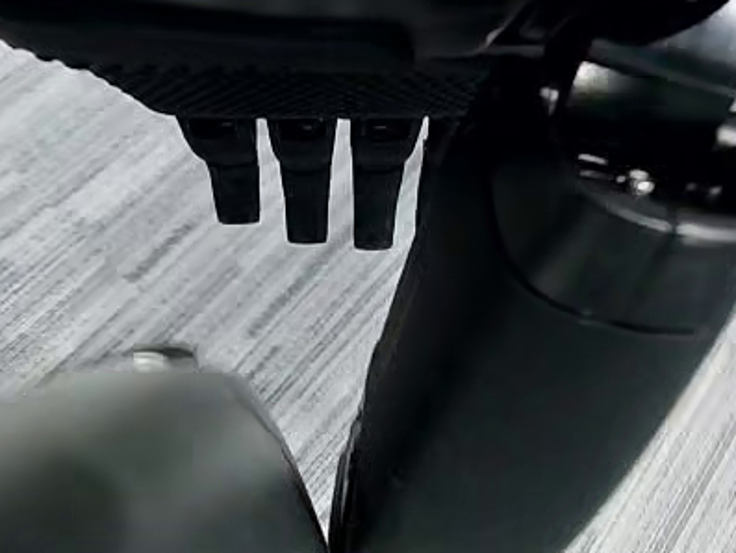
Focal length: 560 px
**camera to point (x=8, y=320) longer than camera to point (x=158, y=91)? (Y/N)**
Y.

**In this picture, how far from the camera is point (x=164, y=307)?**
About 55.2 cm.

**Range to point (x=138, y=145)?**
About 56.4 cm.

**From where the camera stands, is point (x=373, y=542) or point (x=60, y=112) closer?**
Point (x=373, y=542).

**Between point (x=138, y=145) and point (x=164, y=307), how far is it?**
About 16.9 cm.

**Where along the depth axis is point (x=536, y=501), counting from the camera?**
About 6.0 cm.

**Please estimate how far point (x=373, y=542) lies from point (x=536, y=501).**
About 2.3 cm.

